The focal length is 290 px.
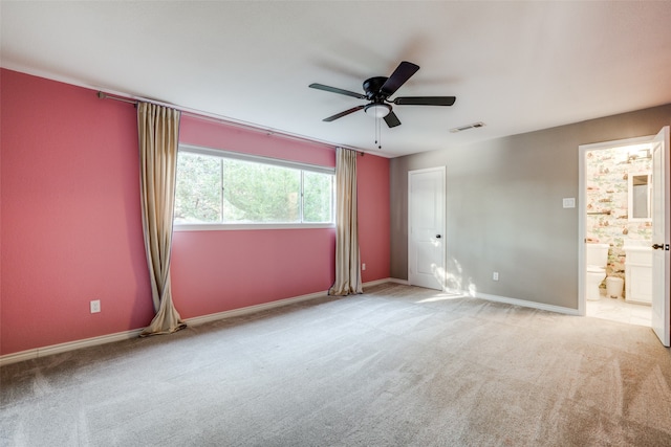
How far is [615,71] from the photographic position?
2486mm

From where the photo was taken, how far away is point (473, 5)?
5.73ft

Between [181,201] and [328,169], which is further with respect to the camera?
[328,169]

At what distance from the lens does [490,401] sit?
1.99m

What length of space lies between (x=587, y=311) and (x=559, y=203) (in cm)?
155

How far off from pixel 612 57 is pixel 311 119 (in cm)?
288

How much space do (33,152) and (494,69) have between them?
4.14 meters

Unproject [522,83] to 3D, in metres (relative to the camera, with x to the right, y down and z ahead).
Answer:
(1.76, -1.32, 2.71)

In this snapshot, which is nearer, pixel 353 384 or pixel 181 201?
pixel 353 384

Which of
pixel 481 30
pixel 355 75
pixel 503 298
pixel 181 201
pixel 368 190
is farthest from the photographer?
pixel 368 190

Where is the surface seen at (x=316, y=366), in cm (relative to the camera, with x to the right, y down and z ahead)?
(-17, 124, 248)

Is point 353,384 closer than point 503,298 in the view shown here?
Yes

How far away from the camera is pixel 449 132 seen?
4.24m

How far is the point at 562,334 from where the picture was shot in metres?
3.18

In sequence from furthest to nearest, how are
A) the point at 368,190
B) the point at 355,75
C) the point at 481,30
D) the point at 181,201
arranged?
the point at 368,190, the point at 181,201, the point at 355,75, the point at 481,30

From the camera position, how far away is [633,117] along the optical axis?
3.42 m

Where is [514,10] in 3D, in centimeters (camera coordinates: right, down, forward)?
(111, -132, 179)

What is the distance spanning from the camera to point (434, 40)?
6.82 ft

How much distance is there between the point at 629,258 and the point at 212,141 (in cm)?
629

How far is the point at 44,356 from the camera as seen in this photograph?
2635 mm

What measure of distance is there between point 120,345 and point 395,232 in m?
4.70

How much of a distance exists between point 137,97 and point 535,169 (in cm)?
512

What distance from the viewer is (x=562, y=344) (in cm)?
291
